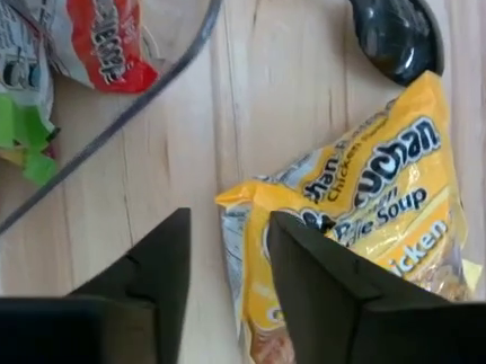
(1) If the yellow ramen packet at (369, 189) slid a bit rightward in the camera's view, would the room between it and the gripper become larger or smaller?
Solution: larger
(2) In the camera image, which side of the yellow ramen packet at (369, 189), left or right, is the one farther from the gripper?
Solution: right
